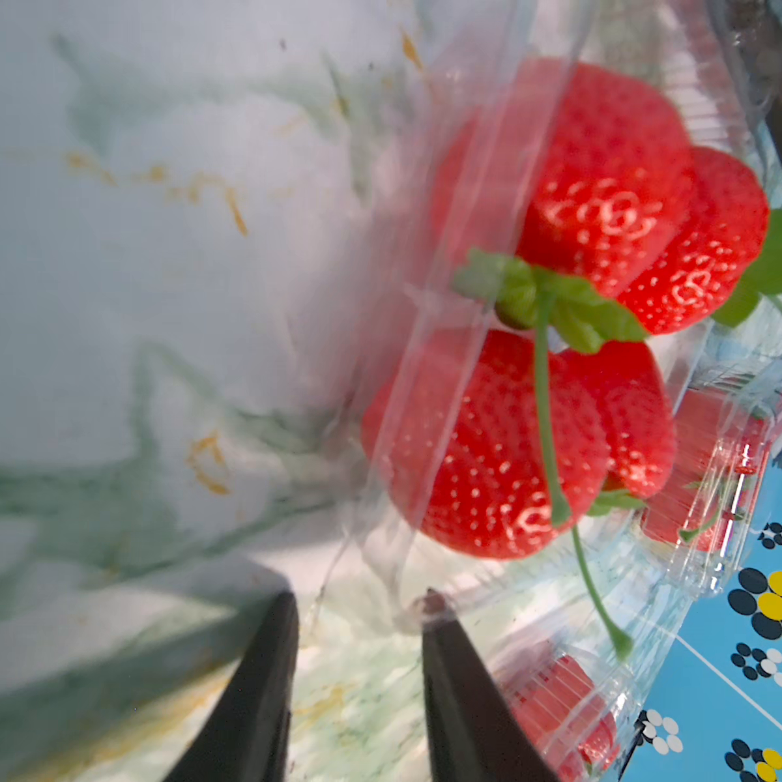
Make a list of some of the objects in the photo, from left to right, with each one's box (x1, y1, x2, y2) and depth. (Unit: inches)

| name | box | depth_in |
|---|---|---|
| red strawberry | [431, 59, 692, 298] | 2.9 |
| red strawberry | [501, 656, 618, 782] | 7.1 |
| red strawberry | [617, 147, 770, 334] | 3.7 |
| red strawberry | [641, 389, 770, 551] | 8.0 |

